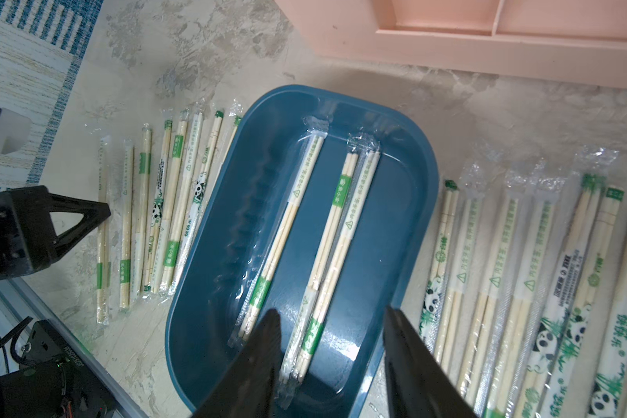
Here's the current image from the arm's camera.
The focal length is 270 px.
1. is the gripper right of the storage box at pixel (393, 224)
no
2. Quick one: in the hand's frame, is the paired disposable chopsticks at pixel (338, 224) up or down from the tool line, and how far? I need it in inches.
down 2 in
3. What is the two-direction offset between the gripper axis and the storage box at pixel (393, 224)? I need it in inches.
right 2 in, down 2 in
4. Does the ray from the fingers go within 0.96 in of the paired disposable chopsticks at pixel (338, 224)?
no
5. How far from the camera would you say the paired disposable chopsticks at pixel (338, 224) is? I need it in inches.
10 in
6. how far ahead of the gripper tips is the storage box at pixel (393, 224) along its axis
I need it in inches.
5 in
